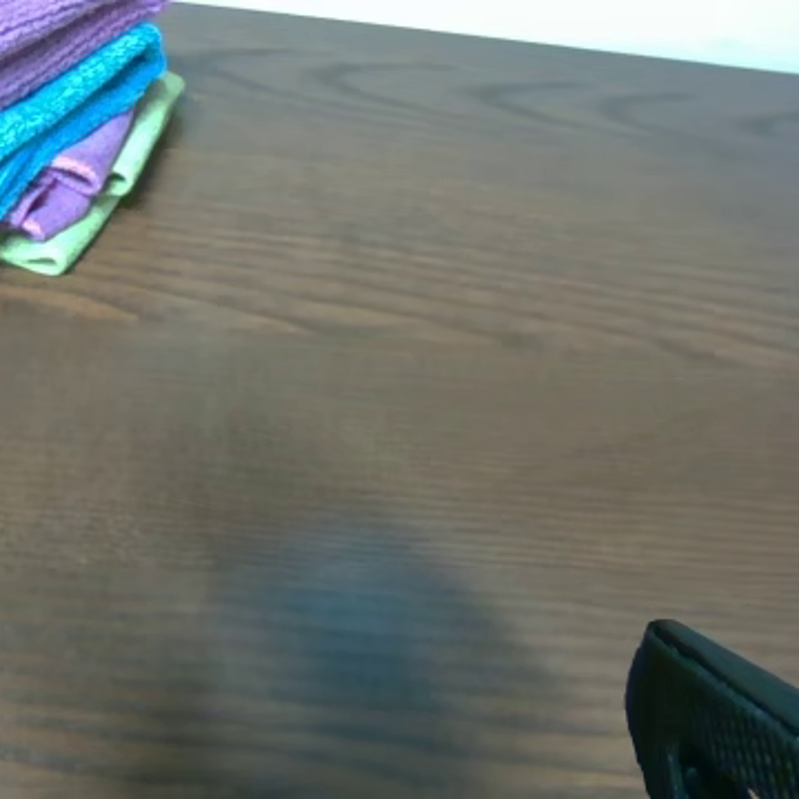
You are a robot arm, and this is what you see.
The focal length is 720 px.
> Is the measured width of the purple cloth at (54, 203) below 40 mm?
yes
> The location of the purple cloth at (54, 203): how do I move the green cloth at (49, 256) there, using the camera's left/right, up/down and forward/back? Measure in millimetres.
2 mm right, 23 mm up, 1 mm forward
